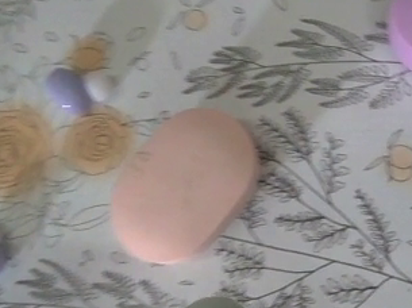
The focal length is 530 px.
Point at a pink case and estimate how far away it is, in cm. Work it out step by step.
Position in the image: (183, 185)
Opposite edges: (126, 248), (240, 125)
Span in the image = √((240 − 126)² + (248 − 125)²) = 168 px
Physical span ≈ 5.9 cm
Distance = focal length × physical span / span in the image = 530 × 5.9 / 168 = 18.6 cm
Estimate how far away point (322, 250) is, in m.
0.19
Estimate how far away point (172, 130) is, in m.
0.19
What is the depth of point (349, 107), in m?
0.20
